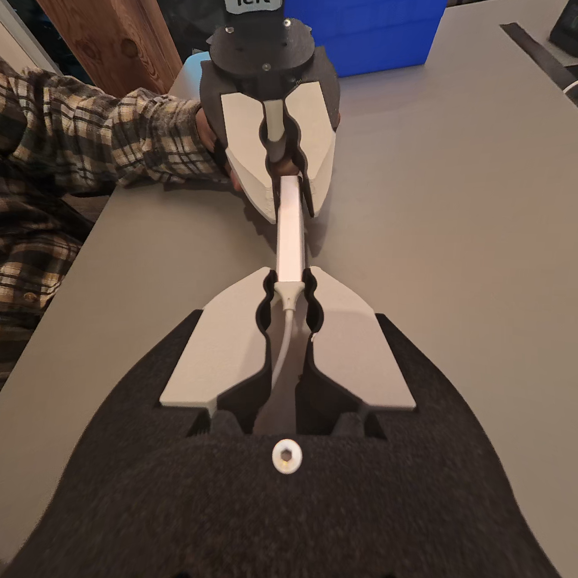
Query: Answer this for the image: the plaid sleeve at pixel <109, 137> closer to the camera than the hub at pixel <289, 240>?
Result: no
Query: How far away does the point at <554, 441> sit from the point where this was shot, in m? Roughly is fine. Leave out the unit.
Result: 0.15
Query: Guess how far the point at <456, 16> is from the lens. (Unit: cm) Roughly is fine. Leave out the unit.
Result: 44
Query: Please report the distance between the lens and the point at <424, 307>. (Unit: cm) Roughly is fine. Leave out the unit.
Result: 20
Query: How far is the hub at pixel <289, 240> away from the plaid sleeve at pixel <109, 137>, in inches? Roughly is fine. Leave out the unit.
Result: 12
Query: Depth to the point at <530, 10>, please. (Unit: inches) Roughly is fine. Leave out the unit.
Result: 16
